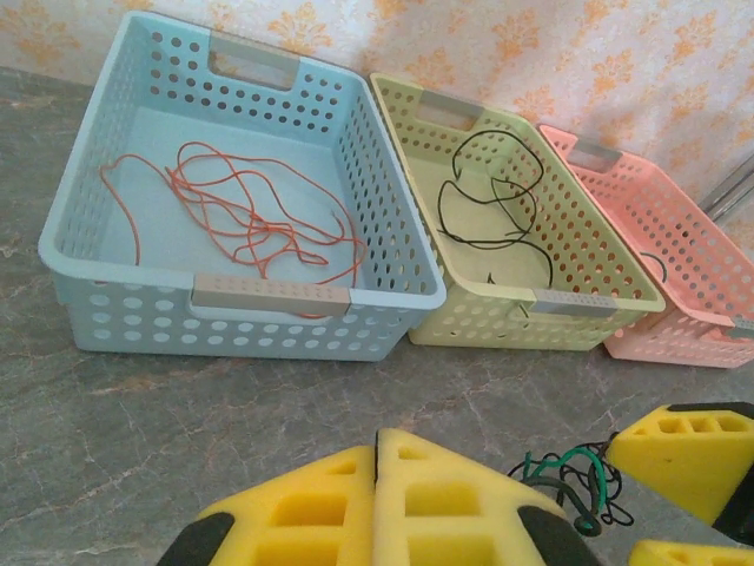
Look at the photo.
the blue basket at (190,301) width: 0.212 metres.
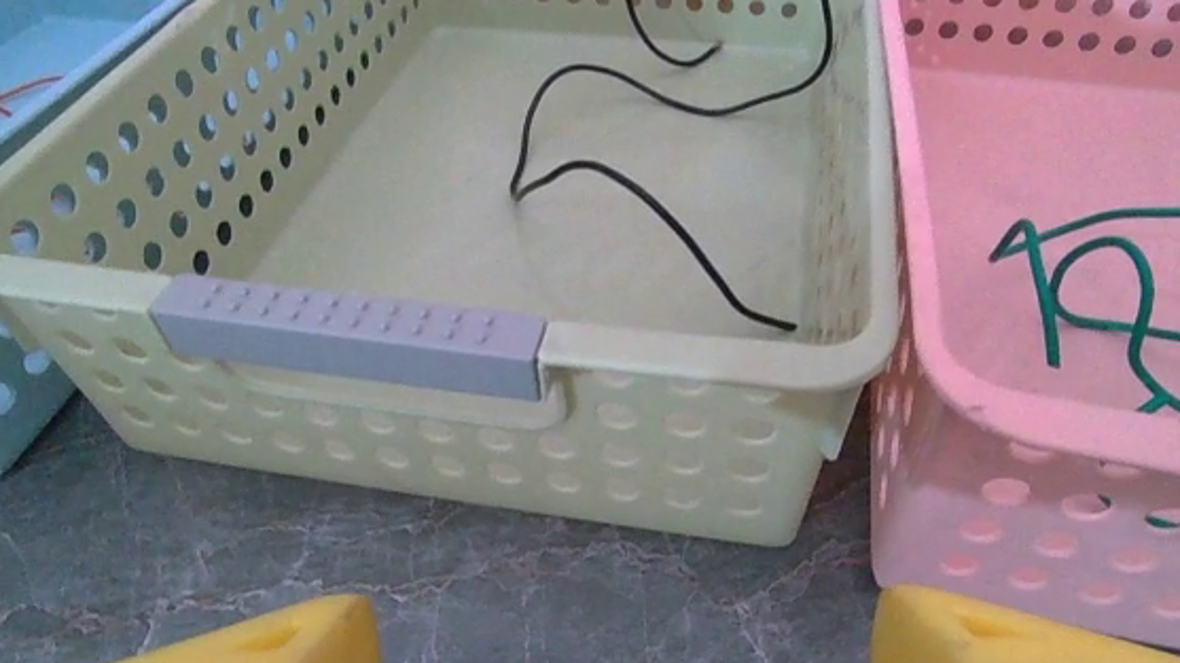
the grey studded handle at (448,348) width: 0.016 metres.
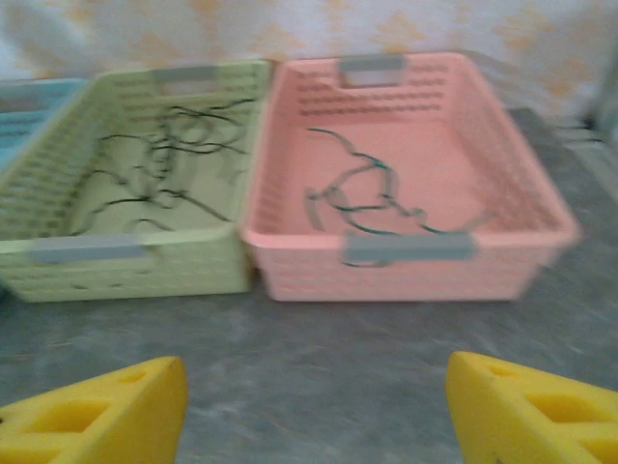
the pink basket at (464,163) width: 0.209 metres.
